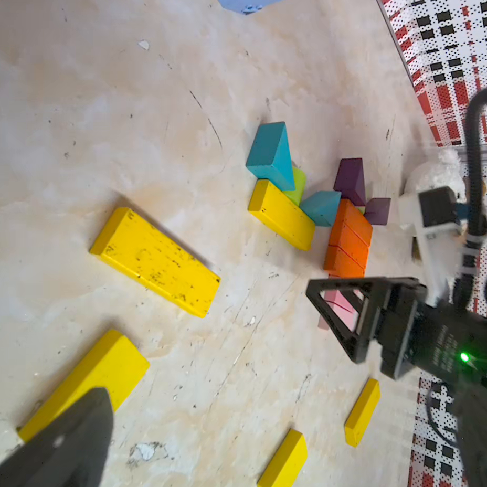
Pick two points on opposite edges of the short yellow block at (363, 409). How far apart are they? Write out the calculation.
True span ≈ 9.3 cm
Endpoints: (347, 442), (378, 381)
Apparent span = √((378 - 347)² + (442 - 381)²) = 68 px
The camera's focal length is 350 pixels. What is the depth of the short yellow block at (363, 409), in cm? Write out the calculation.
Depth = focal length · true span / apparent span = 350 · 9.3 / 68 = 47.9 cm
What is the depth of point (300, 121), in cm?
37.4
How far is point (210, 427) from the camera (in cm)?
28.1
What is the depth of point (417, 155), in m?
0.73
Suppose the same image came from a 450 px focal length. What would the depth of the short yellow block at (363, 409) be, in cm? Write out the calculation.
Depth = focal length · true span / apparent span = 450 · 9.3 / 68 = 61.5 cm
